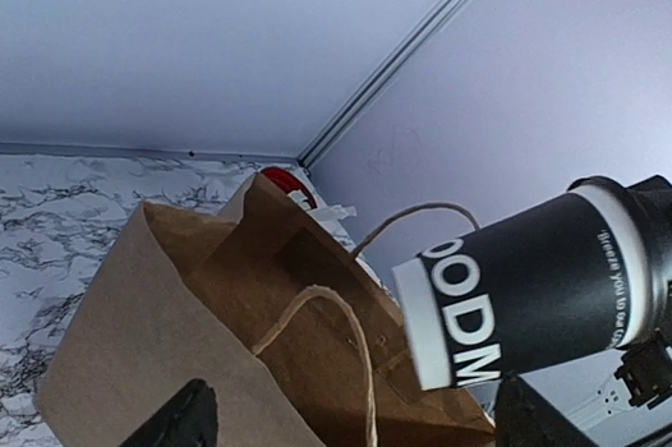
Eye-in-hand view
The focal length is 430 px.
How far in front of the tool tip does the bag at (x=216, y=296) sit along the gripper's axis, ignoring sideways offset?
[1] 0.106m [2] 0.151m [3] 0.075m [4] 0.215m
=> 2
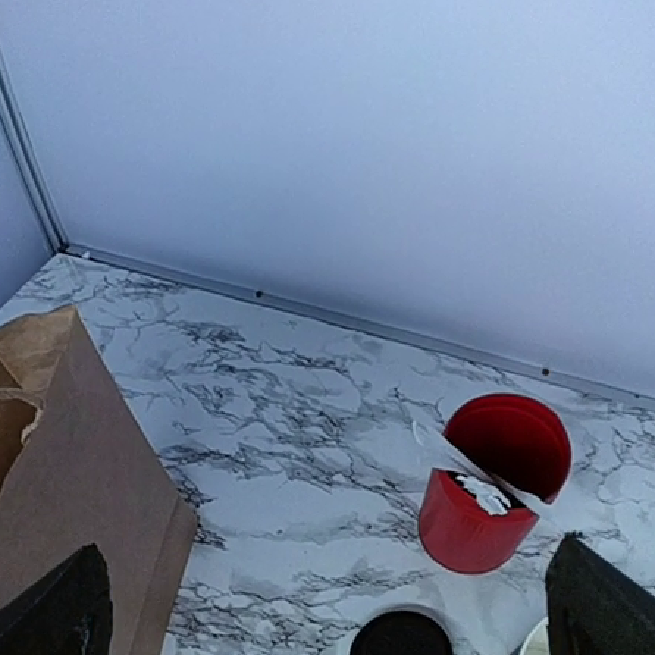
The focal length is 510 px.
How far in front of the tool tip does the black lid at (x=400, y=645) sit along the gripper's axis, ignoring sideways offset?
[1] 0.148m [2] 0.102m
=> 1
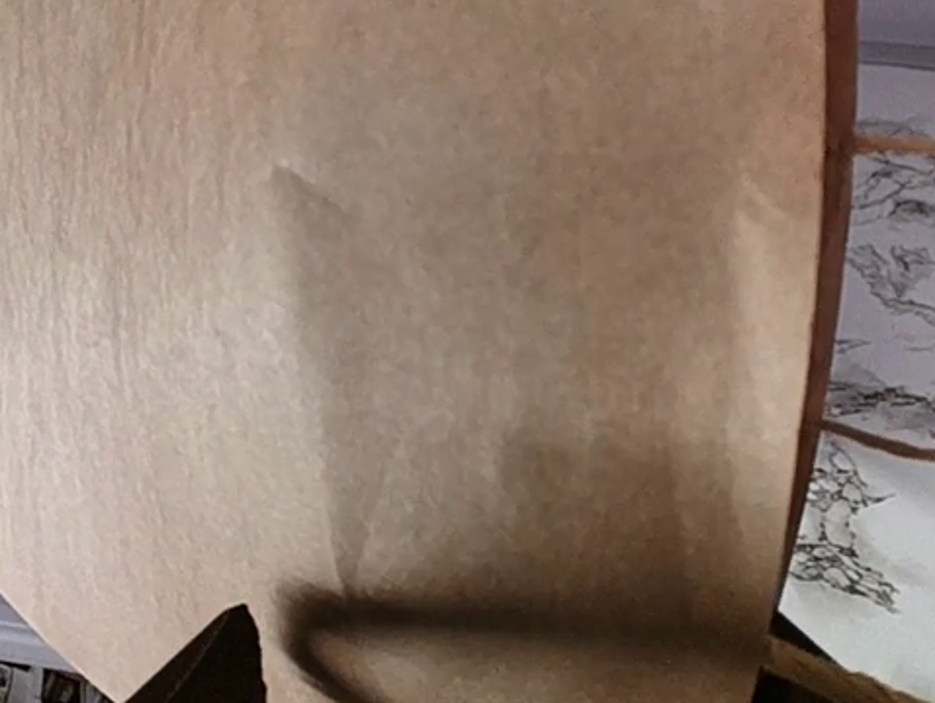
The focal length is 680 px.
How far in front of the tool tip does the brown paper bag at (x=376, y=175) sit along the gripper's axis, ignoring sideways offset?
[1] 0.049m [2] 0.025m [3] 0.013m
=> 2
